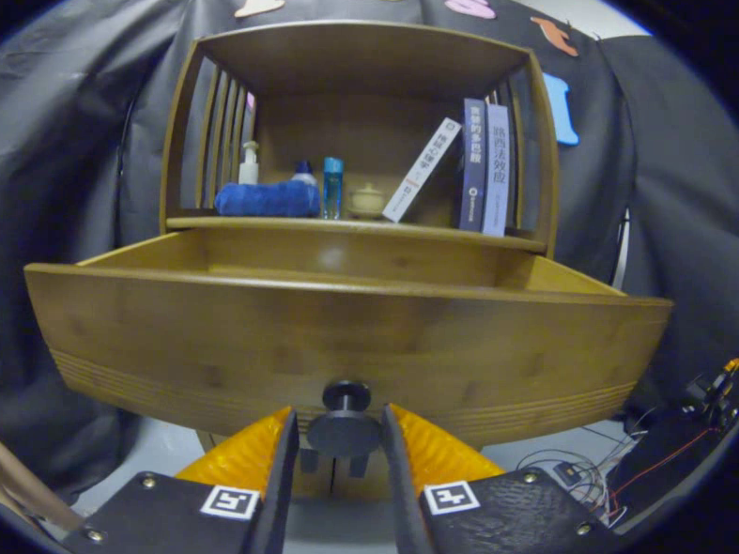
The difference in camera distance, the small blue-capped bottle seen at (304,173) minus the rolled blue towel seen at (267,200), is 16.9 centimeters.
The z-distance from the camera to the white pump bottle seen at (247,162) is 57.4 centimeters.
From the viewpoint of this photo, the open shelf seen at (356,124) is 64.3 centimeters away.
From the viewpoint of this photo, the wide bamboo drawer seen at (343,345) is 15.0 centimeters away.
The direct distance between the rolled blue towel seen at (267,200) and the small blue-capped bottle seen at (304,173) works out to 20.7 centimeters.
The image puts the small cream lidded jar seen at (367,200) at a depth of 58.7 centimeters.
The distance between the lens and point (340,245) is 44.2 centimeters.
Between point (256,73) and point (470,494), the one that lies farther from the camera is point (256,73).
